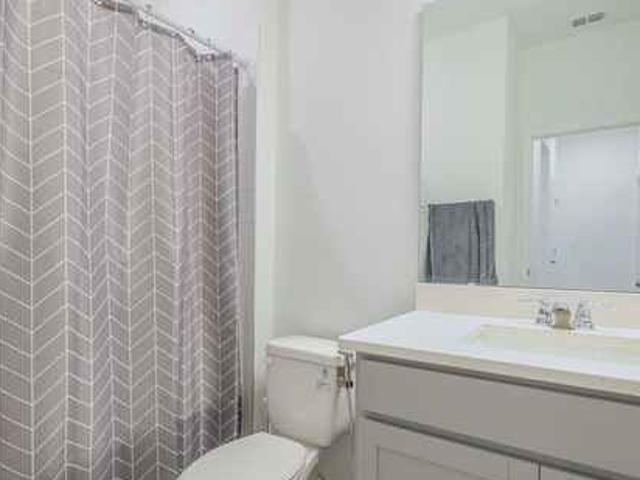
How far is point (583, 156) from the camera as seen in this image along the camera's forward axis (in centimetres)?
120

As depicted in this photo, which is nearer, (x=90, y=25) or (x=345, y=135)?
(x=90, y=25)

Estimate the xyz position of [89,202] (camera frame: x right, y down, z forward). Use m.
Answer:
(-0.73, -0.12, 1.32)

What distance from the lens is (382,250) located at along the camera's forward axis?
1.61m

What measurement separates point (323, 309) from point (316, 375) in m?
0.35

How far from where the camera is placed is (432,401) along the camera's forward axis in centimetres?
88

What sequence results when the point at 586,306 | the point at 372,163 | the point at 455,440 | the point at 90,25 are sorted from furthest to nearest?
the point at 372,163
the point at 90,25
the point at 586,306
the point at 455,440

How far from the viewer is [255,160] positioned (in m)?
1.85

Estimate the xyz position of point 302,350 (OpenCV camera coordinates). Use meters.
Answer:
(-0.06, 0.41, 1.50)

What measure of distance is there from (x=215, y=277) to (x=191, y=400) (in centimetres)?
49

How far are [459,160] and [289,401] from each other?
1.10m

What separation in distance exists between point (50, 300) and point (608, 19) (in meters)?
1.85

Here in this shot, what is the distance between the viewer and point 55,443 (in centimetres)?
119

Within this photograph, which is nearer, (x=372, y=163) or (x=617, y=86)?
(x=617, y=86)

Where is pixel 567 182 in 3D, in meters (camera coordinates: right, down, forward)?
(0.79, -0.18, 1.23)

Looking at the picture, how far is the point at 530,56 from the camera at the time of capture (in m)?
1.29

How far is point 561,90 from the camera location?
124 centimetres

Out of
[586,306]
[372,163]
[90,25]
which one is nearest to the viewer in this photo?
[586,306]

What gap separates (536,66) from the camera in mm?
1281

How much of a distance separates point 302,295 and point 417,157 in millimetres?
794

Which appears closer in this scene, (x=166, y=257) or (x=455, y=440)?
(x=455, y=440)

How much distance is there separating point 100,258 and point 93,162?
1.03 feet

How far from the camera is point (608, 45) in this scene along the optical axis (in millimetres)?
1170
